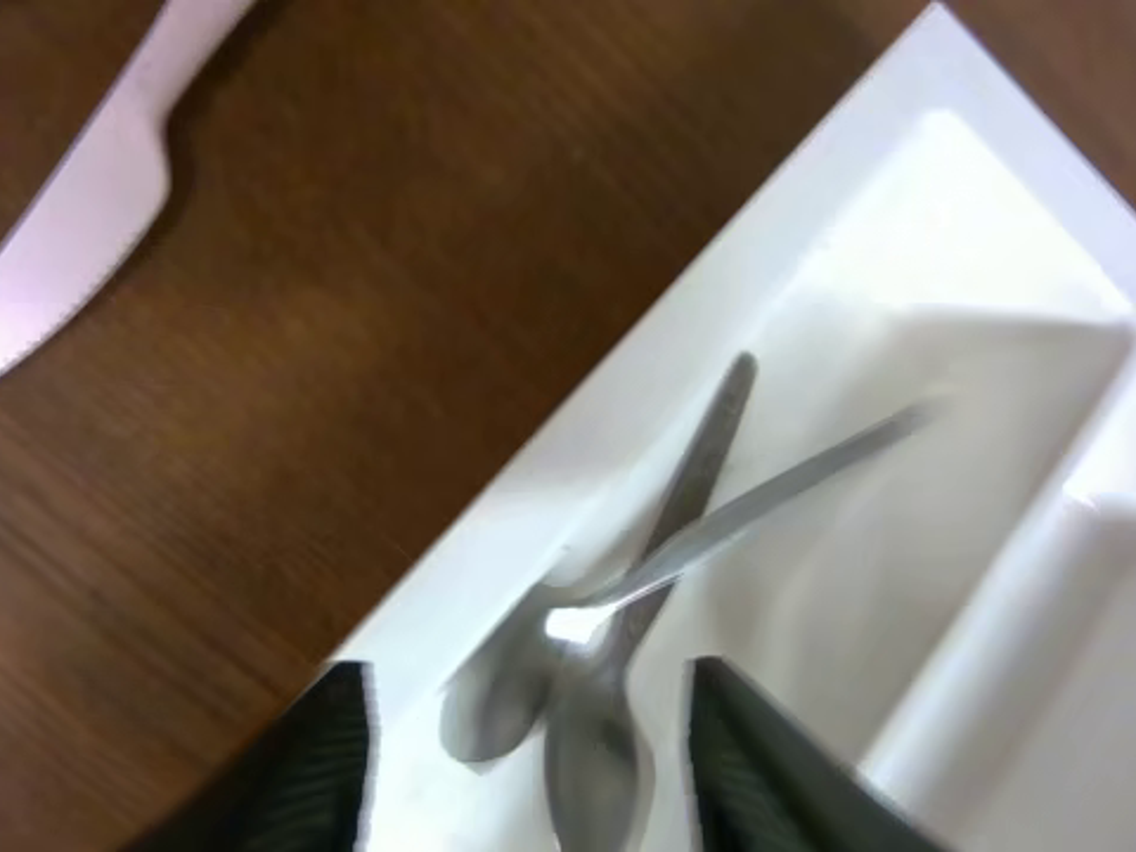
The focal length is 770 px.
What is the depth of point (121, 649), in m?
0.168
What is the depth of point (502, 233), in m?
0.205
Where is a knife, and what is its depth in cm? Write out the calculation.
Position in the image: (76, 233)
Edges: (49, 180), (136, 242)
Span in pixels = sqrt((136 - 49)**2 + (242 - 180)**2) = 107 px
Actual span ~ 2.4 cm
Distance = focal length * actual span / span in pixels = 770 * 2.4 / 107 = 17.3 cm
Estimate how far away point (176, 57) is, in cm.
19.1
